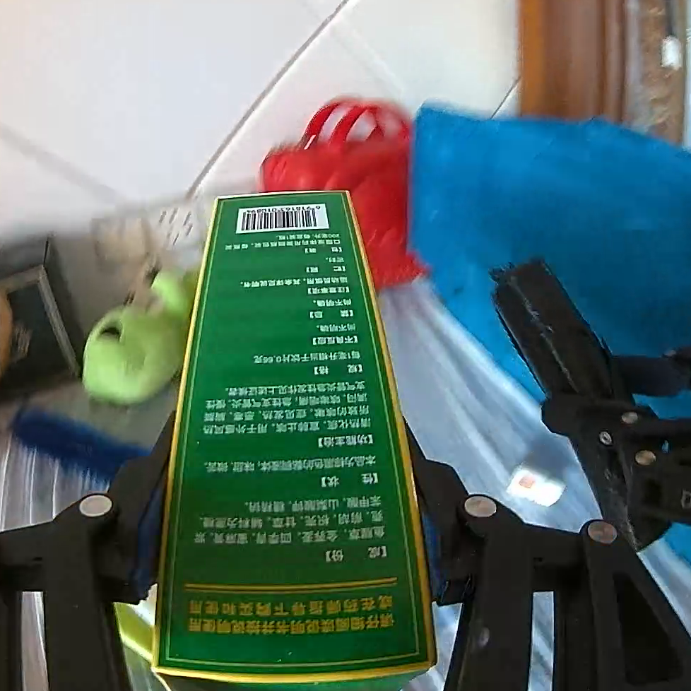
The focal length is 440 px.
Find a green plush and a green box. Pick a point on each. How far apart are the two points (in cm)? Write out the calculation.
Green plush: at (132, 349), depth ≈ 43.8 cm
Green box: at (292, 434), depth ≈ 9.1 cm
Difference across the image ≈ 16.1 cm
Depth difference = 43.8 - 9.1 = 34.7 cm
Total distance = √(difference across the image² + depth difference²) = √(16.1² + 34.7²) = 38.3 cm
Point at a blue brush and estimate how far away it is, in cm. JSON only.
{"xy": [73, 441], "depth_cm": 42.7}
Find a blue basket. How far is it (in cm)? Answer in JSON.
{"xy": [602, 230], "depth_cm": 26.7}
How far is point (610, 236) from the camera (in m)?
0.260
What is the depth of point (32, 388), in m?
0.516
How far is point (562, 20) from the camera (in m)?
0.611
